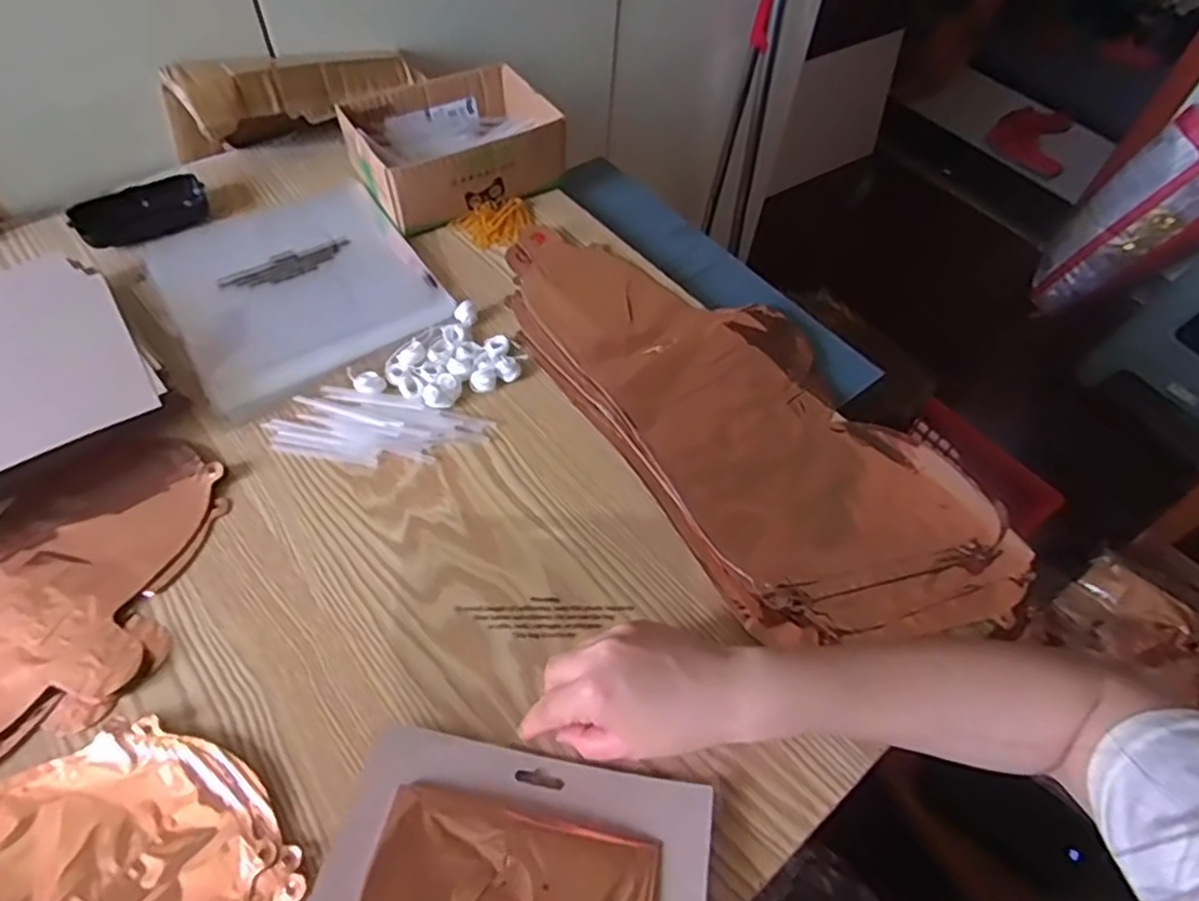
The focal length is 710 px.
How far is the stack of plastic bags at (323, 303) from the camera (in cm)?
61.4
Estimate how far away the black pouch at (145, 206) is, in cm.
63.6
